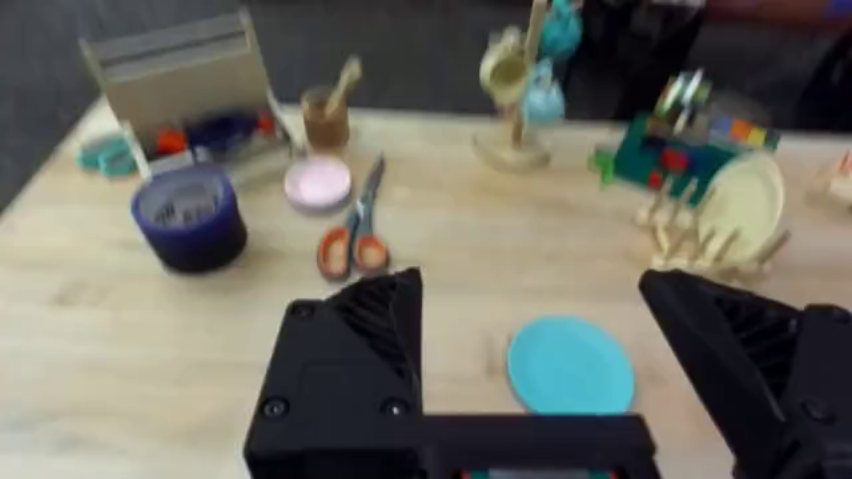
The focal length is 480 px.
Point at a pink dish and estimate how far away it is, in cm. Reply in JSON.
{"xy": [317, 182], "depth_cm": 59.8}
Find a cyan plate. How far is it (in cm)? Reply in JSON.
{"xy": [570, 365], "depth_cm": 45.3}
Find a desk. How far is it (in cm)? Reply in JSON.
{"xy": [108, 347], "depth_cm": 45.7}
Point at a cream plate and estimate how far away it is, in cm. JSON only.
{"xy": [743, 201], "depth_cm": 49.9}
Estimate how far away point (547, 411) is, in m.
0.42
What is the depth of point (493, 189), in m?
0.61
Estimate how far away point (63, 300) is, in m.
0.49
